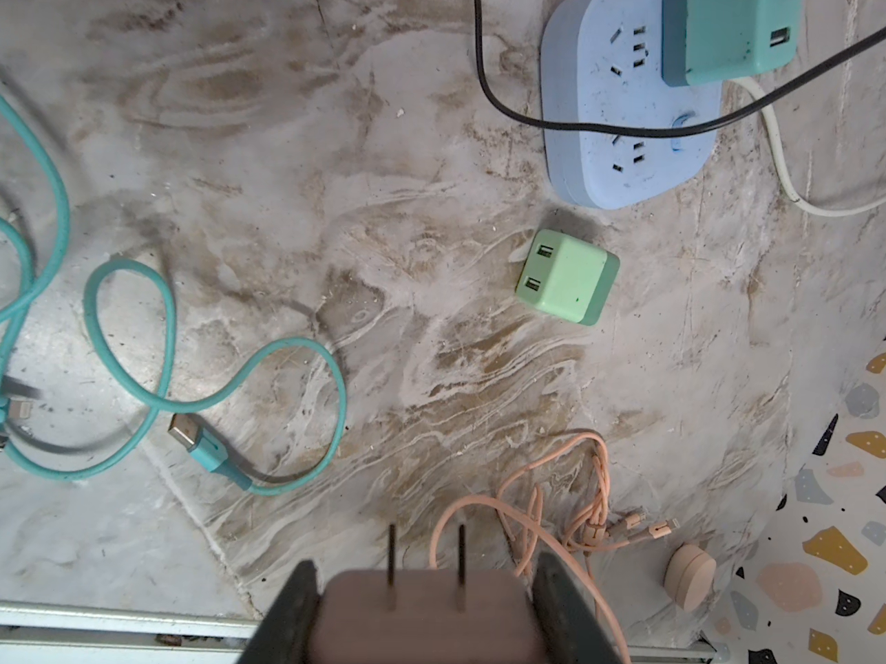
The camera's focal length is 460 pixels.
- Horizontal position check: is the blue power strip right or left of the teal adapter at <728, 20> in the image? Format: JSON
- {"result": "left"}
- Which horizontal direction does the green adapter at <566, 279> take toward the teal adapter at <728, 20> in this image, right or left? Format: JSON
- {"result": "right"}
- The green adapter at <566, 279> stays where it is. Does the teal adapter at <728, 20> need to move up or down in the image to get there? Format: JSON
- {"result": "down"}
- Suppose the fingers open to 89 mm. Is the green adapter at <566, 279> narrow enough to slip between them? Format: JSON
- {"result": true}
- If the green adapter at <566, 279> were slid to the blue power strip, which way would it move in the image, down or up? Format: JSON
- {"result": "up"}
